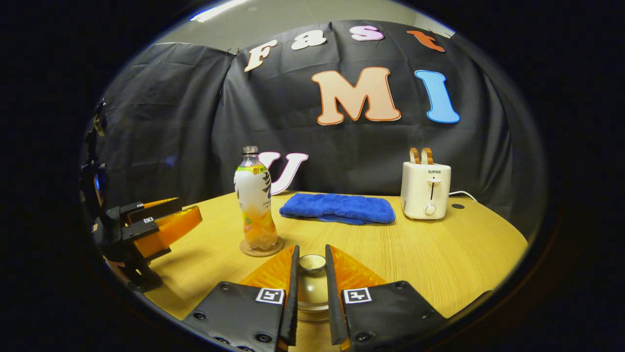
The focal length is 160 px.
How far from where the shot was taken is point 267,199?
0.259 metres

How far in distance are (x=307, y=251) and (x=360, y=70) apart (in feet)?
2.819

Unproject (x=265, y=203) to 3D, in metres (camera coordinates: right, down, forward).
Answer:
(-0.082, 0.044, 0.255)

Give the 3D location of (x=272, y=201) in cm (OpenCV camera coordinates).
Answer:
(-17.5, 10.2, 64.7)

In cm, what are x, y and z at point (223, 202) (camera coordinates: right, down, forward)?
(-40.8, 11.6, 62.2)

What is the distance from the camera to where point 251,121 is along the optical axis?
872mm

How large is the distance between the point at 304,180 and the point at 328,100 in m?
0.473

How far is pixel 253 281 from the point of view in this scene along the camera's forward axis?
7.8 centimetres

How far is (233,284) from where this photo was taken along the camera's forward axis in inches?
2.52

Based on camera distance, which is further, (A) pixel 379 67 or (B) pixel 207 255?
(A) pixel 379 67

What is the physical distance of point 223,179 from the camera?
1.036 metres

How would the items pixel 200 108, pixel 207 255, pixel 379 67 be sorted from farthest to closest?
pixel 200 108
pixel 379 67
pixel 207 255

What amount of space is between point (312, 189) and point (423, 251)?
24.88 inches

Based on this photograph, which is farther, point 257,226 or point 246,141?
point 246,141

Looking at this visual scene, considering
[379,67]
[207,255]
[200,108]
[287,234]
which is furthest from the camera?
[200,108]

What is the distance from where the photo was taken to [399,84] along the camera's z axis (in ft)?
1.666

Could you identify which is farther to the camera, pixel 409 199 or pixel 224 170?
pixel 224 170

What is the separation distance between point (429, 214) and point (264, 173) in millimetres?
417

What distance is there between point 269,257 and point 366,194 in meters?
0.561

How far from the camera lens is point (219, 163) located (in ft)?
3.361

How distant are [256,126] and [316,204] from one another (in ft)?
2.286

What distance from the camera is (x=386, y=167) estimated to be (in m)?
0.629

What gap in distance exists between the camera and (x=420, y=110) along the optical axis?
49.4cm
